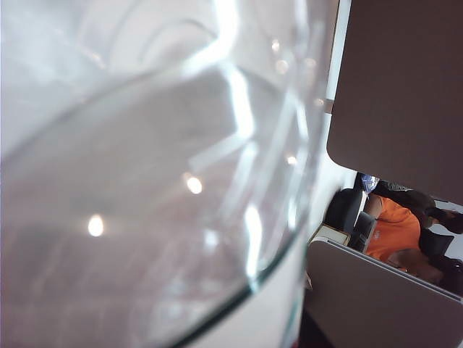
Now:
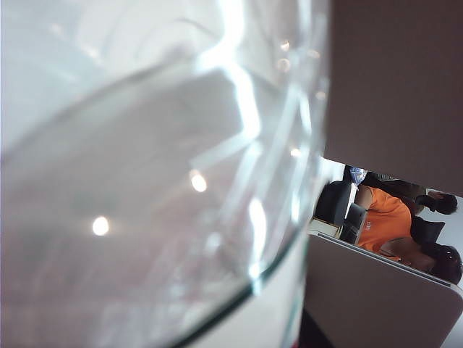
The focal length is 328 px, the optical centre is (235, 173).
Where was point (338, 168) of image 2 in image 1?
[349, 175]
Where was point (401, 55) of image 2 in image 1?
[422, 65]
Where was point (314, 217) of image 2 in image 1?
[323, 224]
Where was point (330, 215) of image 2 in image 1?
[340, 222]
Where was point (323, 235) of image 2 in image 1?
[332, 241]
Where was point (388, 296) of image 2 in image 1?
[395, 307]
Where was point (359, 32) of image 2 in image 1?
[380, 40]
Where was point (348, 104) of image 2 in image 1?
[365, 111]
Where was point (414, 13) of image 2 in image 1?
[438, 23]
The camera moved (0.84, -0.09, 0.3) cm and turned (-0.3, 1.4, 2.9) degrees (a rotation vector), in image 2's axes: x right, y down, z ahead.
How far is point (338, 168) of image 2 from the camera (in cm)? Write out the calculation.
In image 1: (349, 175)
Lens distortion: small
Without the rotation = (349, 175) rotated by (0.3, -1.4, -2.9) degrees = (340, 168)
Disparity in x = 340 - 338 = 2 px, too small to triangulate
Depth by eye ≈ 97.3 cm
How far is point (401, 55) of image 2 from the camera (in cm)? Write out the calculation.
In image 1: (422, 65)
Lens distortion: small
Without the rotation = (422, 65) rotated by (0.3, -1.4, -2.9) degrees = (406, 56)
Disparity in x = 406 - 401 = 5 px, too small to triangulate
Depth by eye ≈ 43.6 cm
